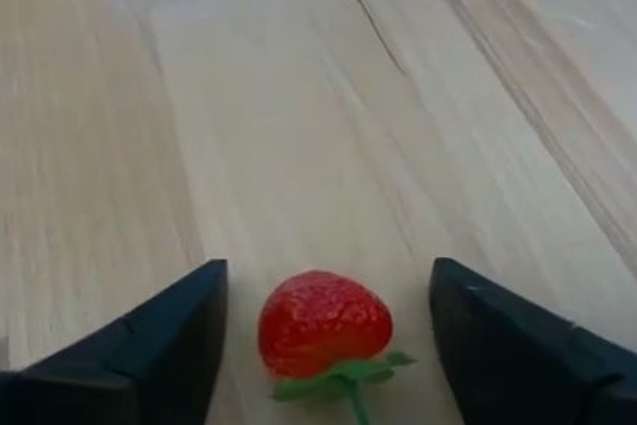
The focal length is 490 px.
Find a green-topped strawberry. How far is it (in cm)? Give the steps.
Position in the image: (326, 318)
Edge pixels: (309, 397), (379, 298)
Size in pixels = √((379 - 309)² + (397 - 298)²) = 121 px
True size ≈ 2.2 cm
Depth = focal length · true size / size in pixels = 490 · 2.2 / 121 = 8.9 cm
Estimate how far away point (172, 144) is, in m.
0.125
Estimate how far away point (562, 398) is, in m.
0.063
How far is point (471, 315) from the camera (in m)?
0.084
